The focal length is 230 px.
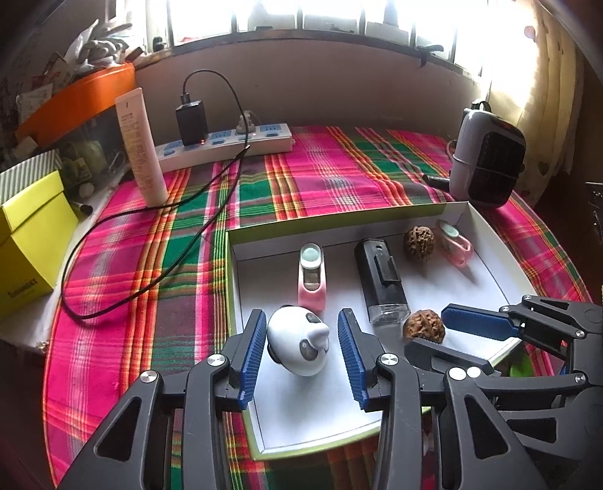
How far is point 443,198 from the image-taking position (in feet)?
0.85

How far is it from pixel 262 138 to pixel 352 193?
0.530ft

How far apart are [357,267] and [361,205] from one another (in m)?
0.09

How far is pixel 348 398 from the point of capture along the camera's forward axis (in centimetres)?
11.9

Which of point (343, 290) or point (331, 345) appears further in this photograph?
point (343, 290)

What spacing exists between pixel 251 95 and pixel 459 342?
52.9 cm

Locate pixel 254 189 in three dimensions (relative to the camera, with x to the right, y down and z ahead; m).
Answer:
(-0.053, -0.077, 0.256)

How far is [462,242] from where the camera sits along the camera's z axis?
18.1 centimetres

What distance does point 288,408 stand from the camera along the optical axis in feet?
0.38

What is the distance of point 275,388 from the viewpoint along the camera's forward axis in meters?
0.12

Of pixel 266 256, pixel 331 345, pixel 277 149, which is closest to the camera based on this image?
pixel 331 345

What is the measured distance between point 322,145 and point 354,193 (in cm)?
14.8

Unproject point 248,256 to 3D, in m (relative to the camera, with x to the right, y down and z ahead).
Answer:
(-0.042, 0.000, 0.183)

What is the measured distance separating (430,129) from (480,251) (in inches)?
19.24

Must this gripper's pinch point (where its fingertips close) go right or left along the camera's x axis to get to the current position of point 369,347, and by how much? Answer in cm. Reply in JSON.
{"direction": "right", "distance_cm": 2.7}

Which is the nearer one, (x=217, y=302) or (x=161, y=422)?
(x=161, y=422)

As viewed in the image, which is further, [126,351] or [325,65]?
[325,65]

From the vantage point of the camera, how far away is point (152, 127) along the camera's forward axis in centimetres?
37.8

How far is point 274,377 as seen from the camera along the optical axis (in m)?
0.13

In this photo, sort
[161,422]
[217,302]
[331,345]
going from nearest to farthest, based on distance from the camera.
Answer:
[161,422] < [331,345] < [217,302]

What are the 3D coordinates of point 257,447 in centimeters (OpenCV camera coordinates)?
(-2.0, 8.6, 7.7)

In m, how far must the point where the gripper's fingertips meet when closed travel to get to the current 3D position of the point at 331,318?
0.03

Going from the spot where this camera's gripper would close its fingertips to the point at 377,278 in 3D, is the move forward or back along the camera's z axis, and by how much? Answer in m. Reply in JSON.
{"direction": "forward", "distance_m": 0.023}

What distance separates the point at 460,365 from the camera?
0.283 ft

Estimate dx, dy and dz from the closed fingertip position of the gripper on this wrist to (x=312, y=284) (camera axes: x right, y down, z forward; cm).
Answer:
(0.7, -1.6, 1.9)

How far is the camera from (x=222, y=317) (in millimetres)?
156

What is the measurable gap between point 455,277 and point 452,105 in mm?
586
